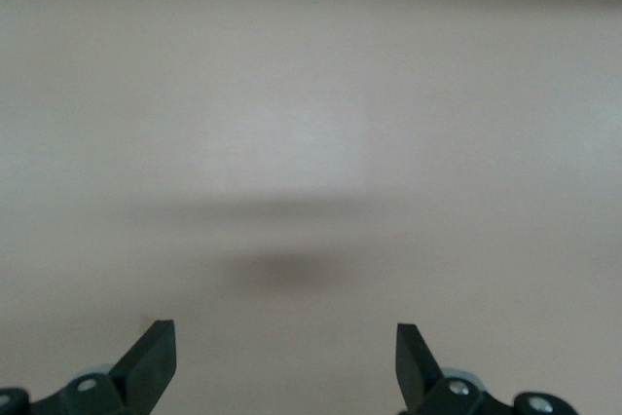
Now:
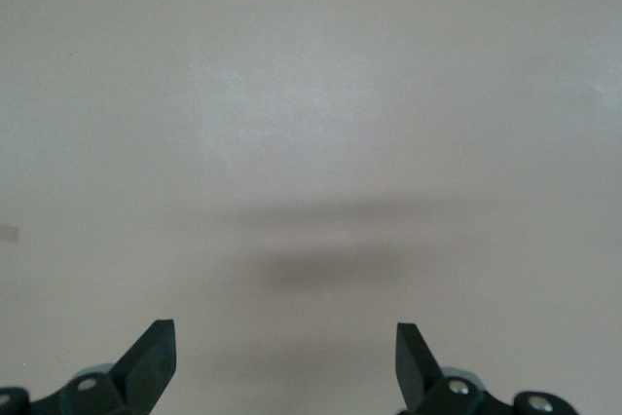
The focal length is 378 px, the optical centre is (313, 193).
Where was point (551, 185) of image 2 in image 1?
out of view
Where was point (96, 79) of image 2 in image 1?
[265, 162]
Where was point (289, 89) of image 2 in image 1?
[465, 177]
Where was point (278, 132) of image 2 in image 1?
[451, 222]
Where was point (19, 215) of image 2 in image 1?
[169, 306]
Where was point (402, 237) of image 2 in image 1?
[569, 330]
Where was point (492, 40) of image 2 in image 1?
out of view
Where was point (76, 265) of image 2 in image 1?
[226, 360]
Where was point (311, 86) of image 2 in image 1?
[487, 175]
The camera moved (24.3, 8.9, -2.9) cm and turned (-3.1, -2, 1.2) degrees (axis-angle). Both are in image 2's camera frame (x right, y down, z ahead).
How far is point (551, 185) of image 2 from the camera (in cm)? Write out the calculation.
In image 1: out of view, so can't triangulate
Depth ~ 52.8 cm
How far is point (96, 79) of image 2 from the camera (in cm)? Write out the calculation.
In image 1: (265, 162)
Lens distortion: small
Without the rotation = (265, 162) rotated by (3.1, 2, -1.2) degrees = (277, 142)
Disparity in x = 277 - 96 = 181 px
Pixels from centre = 277 - 313 = -36 px
Depth = (focal length * move right - pixels from centre * move ahead) / disparity = (378 * 24.3 - (-36) * (-2.9)) / 181 = (9185.4 - 104.4) / 181 = 9081 / 181 = 50.2 cm
